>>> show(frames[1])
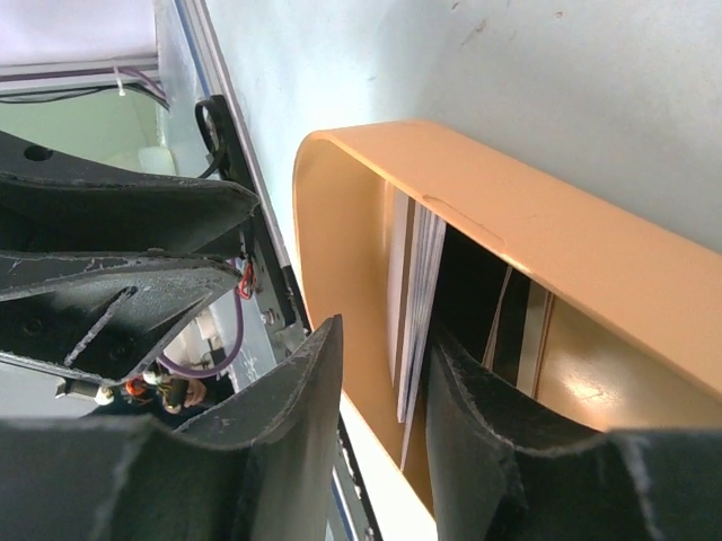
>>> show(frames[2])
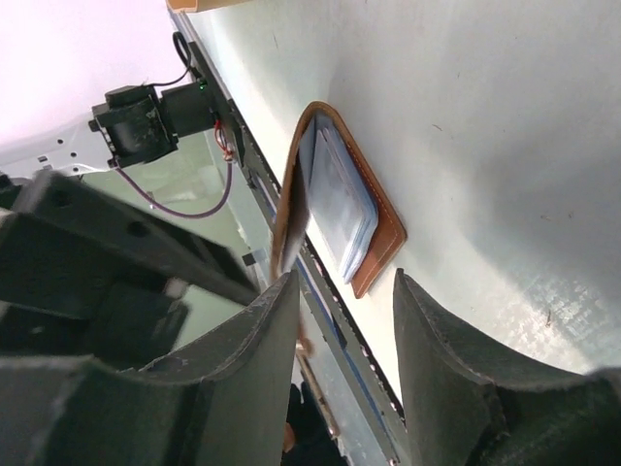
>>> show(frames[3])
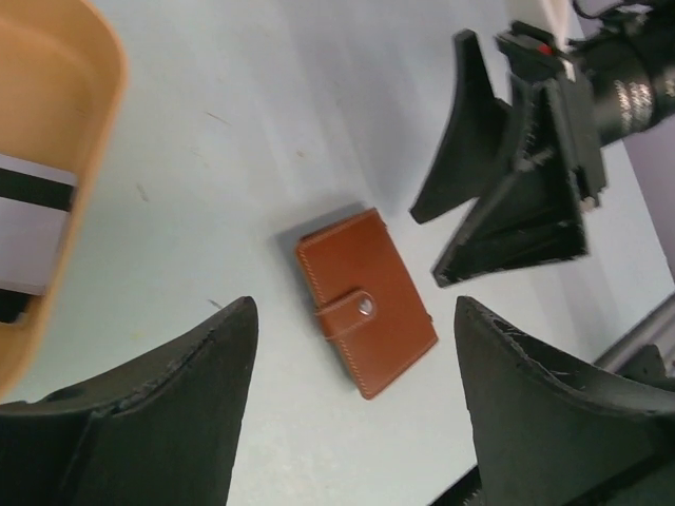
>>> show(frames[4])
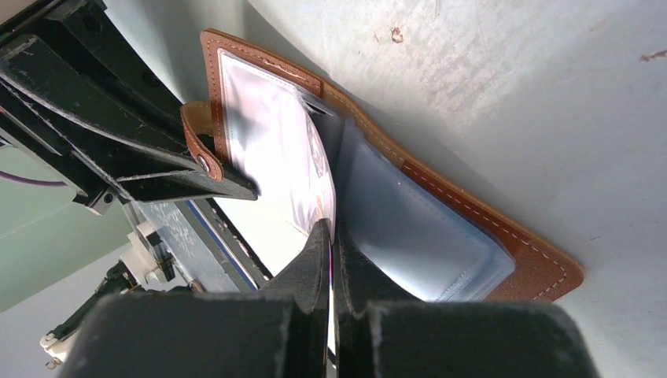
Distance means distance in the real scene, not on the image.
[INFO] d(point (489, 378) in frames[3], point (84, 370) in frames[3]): 18.5 cm
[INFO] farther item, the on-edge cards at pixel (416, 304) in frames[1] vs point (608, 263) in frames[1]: The on-edge cards at pixel (416, 304) in frames[1]
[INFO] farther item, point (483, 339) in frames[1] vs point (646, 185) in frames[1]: Point (483, 339) in frames[1]
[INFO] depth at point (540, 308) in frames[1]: 13.5 cm
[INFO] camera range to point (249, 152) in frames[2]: 50.6 cm
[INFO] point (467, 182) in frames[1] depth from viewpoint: 10.9 cm
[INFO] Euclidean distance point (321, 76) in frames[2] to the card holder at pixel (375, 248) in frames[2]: 9.3 cm
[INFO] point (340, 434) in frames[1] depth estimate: 36.8 cm
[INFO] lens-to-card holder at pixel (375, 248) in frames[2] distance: 21.3 cm
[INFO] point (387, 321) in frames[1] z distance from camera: 19.9 cm
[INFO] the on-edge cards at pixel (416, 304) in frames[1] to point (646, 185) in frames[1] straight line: 6.4 cm
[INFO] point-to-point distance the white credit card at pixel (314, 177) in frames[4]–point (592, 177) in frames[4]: 9.7 cm
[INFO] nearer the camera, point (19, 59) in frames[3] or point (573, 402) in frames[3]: Point (573, 402) in frames[3]
